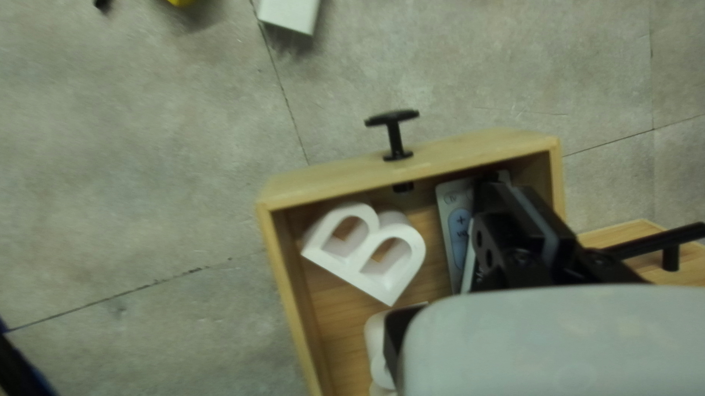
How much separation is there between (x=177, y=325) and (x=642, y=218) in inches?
17.98

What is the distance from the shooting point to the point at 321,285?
0.270m

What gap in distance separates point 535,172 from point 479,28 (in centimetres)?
15.4

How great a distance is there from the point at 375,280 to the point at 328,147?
138mm

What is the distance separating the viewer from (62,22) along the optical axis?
28.0 centimetres

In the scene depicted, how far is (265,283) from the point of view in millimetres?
364

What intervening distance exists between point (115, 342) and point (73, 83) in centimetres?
23.4

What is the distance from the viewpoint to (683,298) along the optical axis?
7.9 cm

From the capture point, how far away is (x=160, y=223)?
33.5 centimetres

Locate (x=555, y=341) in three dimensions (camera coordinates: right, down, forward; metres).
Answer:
(0.036, 0.026, 0.070)

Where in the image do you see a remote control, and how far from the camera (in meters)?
(449, 192), 0.242 meters

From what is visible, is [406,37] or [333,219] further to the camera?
[406,37]

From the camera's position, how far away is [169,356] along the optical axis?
37.9 cm

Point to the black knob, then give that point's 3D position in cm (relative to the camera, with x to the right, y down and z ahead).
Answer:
(396, 133), at (2.4, -3.6, 21.5)

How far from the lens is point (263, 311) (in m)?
0.374

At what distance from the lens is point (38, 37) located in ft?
0.924

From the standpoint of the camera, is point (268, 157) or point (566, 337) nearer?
point (566, 337)

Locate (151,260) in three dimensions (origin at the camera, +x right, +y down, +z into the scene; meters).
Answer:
(-0.177, 0.055, 0.346)

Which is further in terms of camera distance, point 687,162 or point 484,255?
point 687,162
